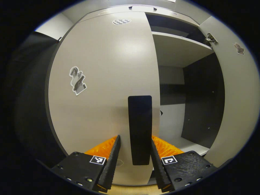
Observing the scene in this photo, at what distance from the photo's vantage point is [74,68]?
0.464 feet

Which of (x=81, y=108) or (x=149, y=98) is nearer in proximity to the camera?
(x=149, y=98)

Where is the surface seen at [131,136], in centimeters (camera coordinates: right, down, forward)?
(0.1, 6.2, 10.9)

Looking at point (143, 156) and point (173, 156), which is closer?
point (173, 156)

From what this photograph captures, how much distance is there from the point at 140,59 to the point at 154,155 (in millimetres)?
166

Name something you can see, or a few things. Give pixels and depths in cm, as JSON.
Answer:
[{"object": "tall black handle", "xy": [139, 130], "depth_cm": 10.8}]

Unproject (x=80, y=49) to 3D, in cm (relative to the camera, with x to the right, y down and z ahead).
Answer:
(-11.1, -11.9, 14.1)

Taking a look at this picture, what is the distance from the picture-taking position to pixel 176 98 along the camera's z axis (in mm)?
421

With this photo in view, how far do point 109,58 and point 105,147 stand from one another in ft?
0.536

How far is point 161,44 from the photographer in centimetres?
20.3

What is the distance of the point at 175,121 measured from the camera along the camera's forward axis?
0.427 m

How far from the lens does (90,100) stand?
14.3 centimetres

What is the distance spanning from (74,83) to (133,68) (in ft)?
0.383

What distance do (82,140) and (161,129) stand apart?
407mm

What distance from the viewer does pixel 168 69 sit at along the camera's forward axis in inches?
16.28

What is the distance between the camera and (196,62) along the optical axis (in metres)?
0.275

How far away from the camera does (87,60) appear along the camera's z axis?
0.464 ft

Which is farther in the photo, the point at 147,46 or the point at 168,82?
the point at 168,82
